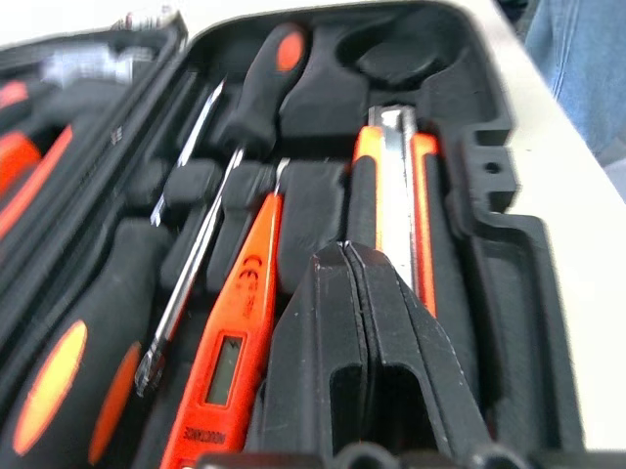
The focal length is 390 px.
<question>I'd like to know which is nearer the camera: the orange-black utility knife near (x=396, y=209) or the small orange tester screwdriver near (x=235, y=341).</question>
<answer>the small orange tester screwdriver</answer>
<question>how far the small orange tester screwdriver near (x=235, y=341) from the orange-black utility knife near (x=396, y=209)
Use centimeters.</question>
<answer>6.3 centimeters</answer>
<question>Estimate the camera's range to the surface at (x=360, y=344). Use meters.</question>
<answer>0.060 meters</answer>
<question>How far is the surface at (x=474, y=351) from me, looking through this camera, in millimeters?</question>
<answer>91 millimeters</answer>
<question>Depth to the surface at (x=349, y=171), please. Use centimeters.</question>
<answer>13.9 centimeters</answer>
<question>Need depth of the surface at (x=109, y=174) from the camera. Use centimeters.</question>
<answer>13.9 centimeters</answer>
